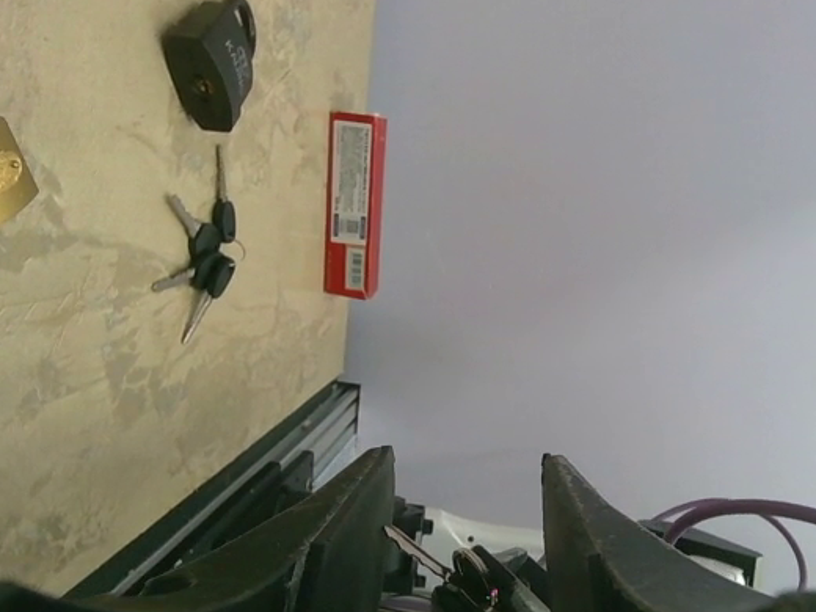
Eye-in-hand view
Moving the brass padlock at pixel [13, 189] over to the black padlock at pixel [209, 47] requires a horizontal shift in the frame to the right.
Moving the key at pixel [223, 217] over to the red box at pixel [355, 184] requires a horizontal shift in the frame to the right.
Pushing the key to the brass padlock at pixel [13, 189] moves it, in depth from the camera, closer
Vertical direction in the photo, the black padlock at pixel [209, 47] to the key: down.
